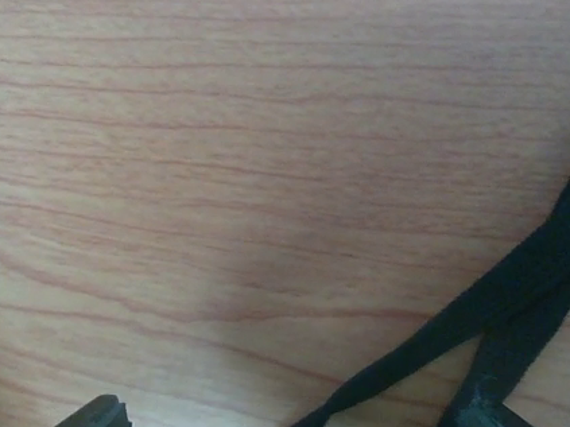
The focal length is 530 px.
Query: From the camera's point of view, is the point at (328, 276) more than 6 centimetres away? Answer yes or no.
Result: yes
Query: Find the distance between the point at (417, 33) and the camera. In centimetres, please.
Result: The point at (417, 33) sits 11.5 centimetres from the camera.
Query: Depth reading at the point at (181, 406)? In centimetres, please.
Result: The point at (181, 406) lies at roughly 12.0 centimetres from the camera.
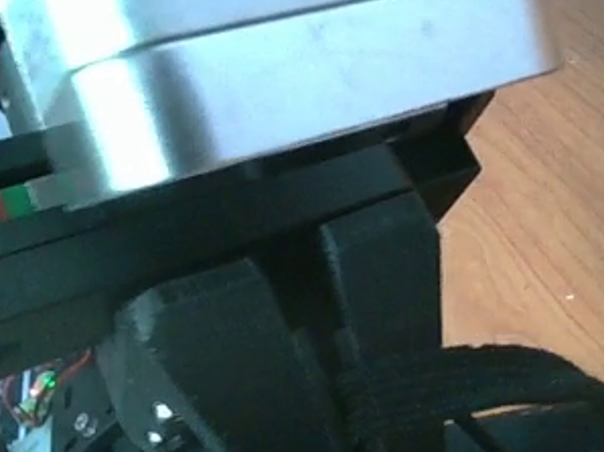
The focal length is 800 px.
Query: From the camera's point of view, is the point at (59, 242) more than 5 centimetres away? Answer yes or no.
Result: yes
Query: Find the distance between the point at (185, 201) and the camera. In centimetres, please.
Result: The point at (185, 201) sits 11.1 centimetres from the camera.
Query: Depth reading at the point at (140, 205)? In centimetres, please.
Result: The point at (140, 205) lies at roughly 10.9 centimetres from the camera.
